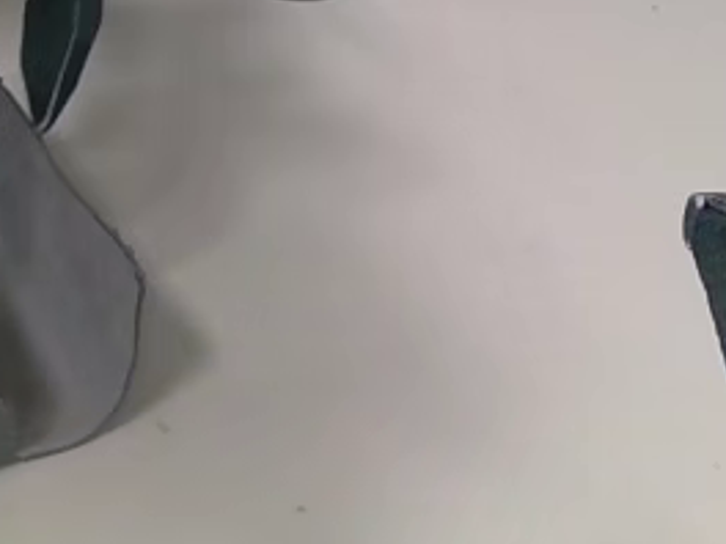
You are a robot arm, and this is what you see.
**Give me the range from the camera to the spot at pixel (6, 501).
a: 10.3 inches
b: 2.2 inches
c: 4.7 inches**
a

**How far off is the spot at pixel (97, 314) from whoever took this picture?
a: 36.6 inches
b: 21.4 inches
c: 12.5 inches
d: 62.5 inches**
c

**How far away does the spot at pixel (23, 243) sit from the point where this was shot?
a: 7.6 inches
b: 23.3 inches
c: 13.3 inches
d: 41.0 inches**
c

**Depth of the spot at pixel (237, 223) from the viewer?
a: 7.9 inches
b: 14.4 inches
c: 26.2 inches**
b

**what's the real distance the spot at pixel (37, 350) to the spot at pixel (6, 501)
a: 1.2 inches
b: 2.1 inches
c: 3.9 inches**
b

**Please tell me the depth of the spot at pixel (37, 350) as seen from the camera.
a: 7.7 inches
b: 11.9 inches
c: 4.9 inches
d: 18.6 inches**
b

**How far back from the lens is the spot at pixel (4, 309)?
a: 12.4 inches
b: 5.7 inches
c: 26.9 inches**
a

